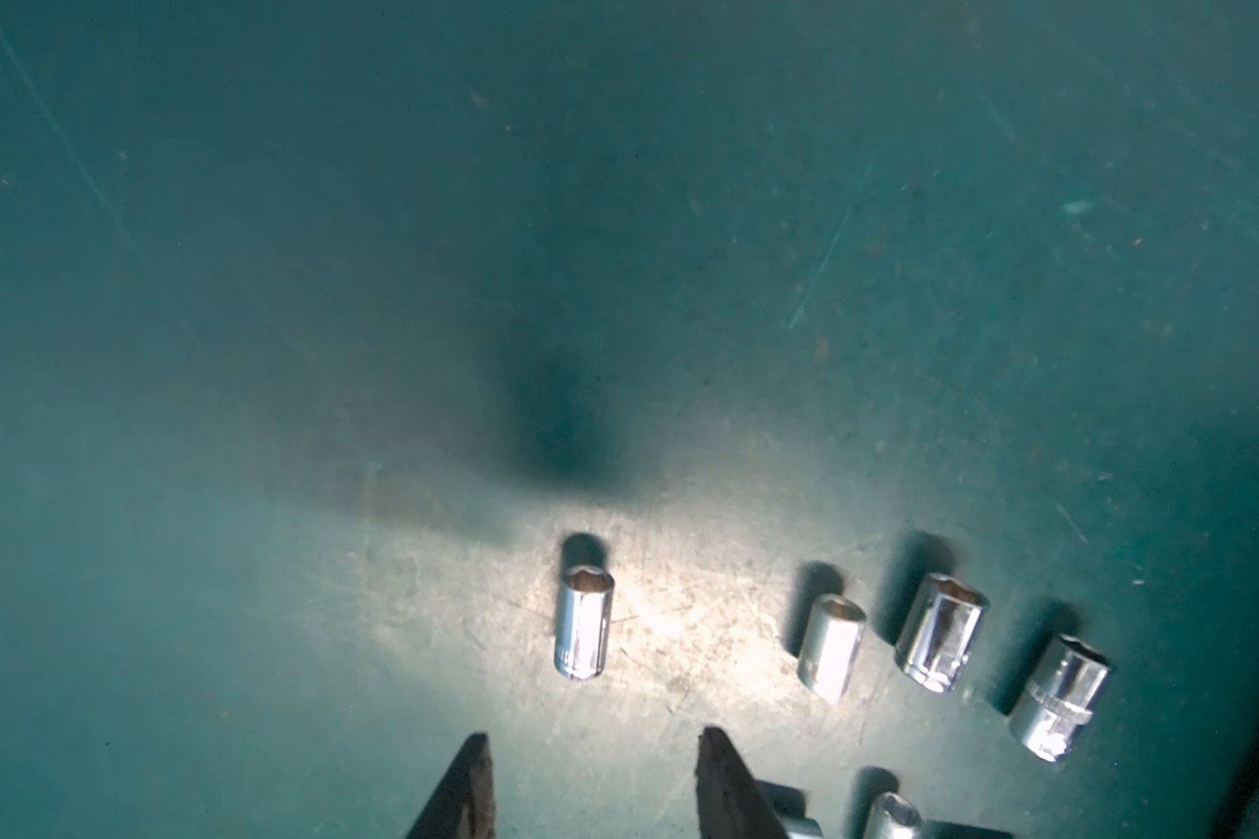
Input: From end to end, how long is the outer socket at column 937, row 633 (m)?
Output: 0.023m.
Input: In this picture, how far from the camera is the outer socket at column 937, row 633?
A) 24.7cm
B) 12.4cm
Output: B
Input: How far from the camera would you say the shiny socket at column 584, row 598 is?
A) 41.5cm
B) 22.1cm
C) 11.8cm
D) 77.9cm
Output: C
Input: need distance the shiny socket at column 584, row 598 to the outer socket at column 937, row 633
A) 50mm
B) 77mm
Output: B
